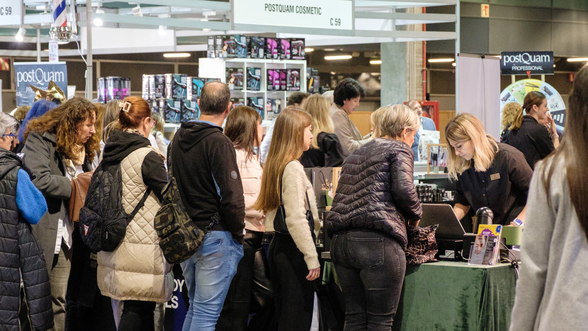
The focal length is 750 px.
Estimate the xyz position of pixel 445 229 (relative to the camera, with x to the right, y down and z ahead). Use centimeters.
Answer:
(78, 33, 382)

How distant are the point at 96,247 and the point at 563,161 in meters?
2.42

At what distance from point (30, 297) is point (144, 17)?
3.37 m

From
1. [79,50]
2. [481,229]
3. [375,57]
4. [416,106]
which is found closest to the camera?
[481,229]

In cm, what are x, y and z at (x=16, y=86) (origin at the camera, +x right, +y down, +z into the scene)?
(-265, -75, 715)

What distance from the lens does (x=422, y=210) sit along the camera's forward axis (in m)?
3.89

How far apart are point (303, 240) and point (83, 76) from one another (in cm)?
1281

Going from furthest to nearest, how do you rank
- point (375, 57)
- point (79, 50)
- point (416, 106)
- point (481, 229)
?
point (375, 57), point (416, 106), point (79, 50), point (481, 229)

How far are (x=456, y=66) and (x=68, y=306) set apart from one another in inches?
233

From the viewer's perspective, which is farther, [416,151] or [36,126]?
[416,151]

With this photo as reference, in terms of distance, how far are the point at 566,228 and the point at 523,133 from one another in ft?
12.7

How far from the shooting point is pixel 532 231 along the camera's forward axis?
7.01 ft

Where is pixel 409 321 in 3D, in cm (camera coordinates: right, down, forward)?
(59, 79, 377)

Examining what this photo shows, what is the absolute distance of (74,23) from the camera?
618cm

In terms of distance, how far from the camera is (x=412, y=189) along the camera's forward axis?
352cm

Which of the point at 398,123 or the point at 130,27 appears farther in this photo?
the point at 130,27

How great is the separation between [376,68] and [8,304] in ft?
47.8

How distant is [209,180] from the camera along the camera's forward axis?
3776 millimetres

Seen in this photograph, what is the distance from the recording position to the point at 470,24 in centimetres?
1661

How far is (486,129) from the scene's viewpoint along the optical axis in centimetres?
954

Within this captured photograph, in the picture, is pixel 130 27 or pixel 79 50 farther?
pixel 130 27

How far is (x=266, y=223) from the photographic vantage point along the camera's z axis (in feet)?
13.3

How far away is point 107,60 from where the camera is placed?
16.1 m
